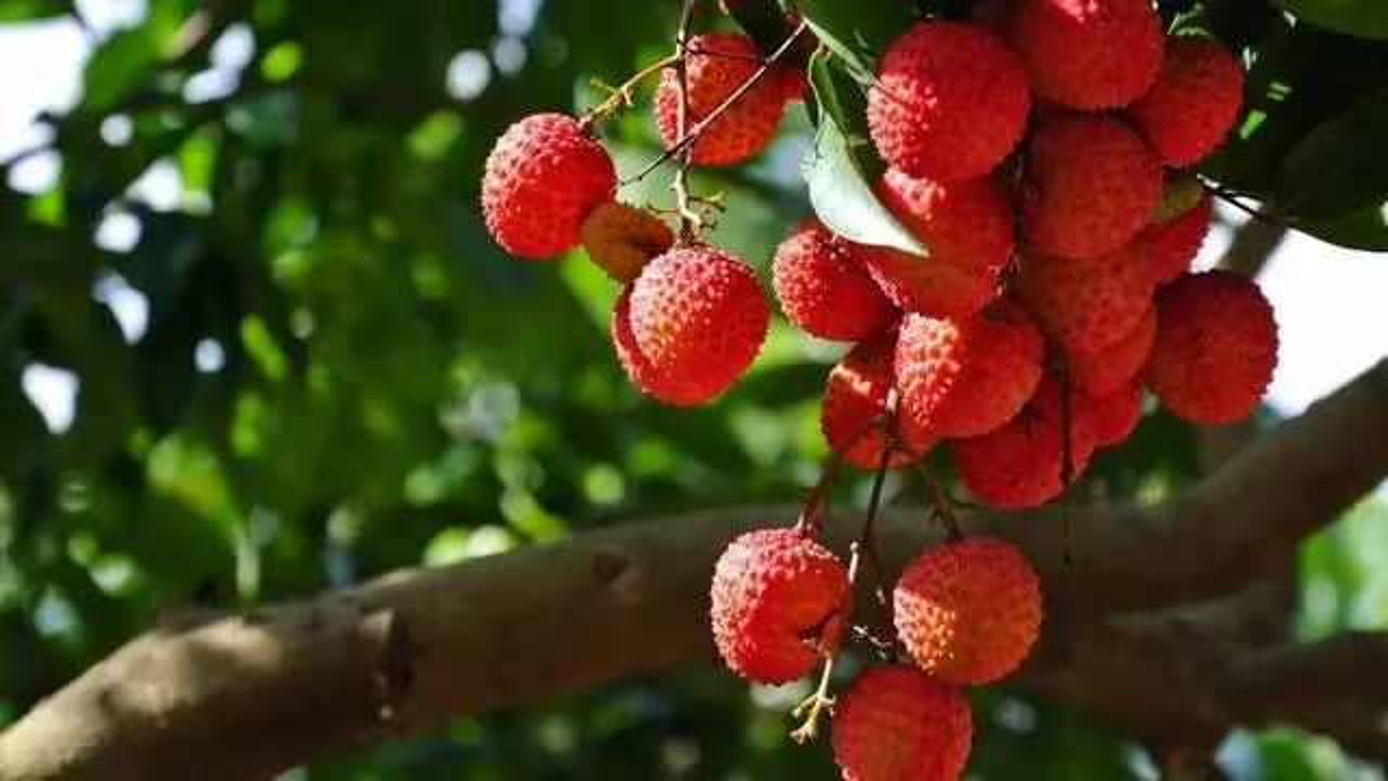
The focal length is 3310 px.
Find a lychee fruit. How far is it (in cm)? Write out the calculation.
Location: (946, 100)
Edge pixels: (881, 152), (1011, 50)
Apparent size = √((1011 − 881)² + (152 − 50)²) = 165 px
Real size ≈ 3.3 cm
Distance from the camera = focal length × real size / apparent size = 3310 × 3.3 / 165 = 66.2 cm
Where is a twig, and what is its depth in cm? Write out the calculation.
Location: (718, 109)
Edge pixels: (623, 183), (805, 24)
Apparent size = √((805 − 623)² + (183 − 24)²) = 242 px
Real size ≈ 5.2 cm
Distance from the camera = focal length × real size / apparent size = 3310 × 5.2 / 242 = 71.1 cm
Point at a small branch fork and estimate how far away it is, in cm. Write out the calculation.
Location: (862, 549)
Edge pixels: (814, 736), (896, 393)
Apparent size = √((896 − 814)² + (736 − 393)²) = 353 px
Real size ≈ 7.5 cm
Distance from the camera = focal length × real size / apparent size = 3310 × 7.5 / 353 = 70.3 cm
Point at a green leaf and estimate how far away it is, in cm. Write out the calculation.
Location: (849, 163)
Edge pixels: (816, 55), (870, 244)
Apparent size = √((870 − 816)² + (244 − 55)²) = 197 px
Real size ≈ 4.0 cm
Distance from the camera = focal length × real size / apparent size = 3310 × 4.0 / 197 = 67.2 cm
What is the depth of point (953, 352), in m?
0.68
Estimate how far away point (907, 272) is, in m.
0.67
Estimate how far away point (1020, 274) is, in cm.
70.0
